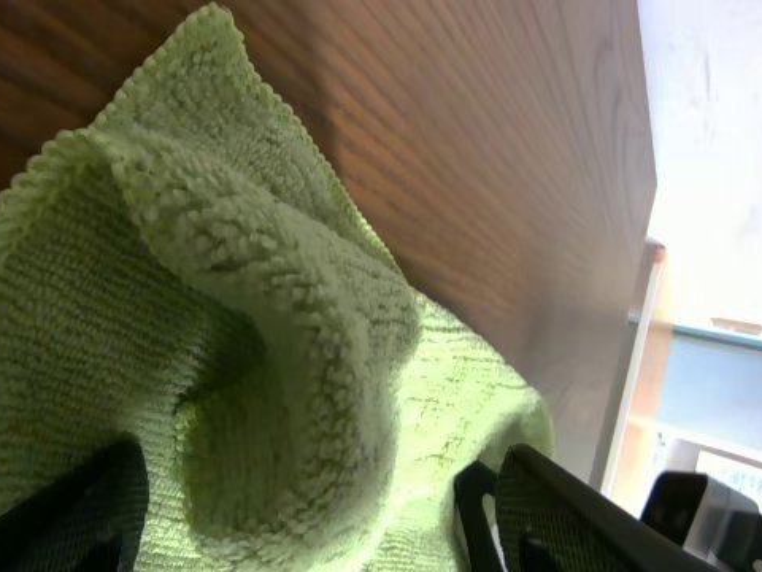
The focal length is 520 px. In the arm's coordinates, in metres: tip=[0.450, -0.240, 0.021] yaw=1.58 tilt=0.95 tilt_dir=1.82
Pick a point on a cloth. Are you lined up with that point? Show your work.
Cloth: at (180, 309)
Going straight down, the gripper lands at: (197, 417)
Error right in the picture ≈ -0.011 m
Error up in the picture ≈ 0.030 m
Picture right, in the arm's axes = (cos(yaw), sin(yaw)) = (cos(1.58), sin(1.58)) = (-0.009, 1.000)
Picture up, in the arm's axes = (-sin(yaw), cos(yaw)) = (-1.000, -0.009)
Move = error right · picture right + error up · picture up = -0.011 · (-0.009, 1.000) + 0.030 · (-1.000, -0.009) = (-0.030, -0.011) m
New position = tip + move = (0.450, -0.240) + (-0.030, -0.011) = (0.420, -0.251) m
Distance to move = √((-0.030)² + (-0.011)²) = 0.032 m
Lined up (within 0.02 m)? 0.032 ≥ 0.02, so no
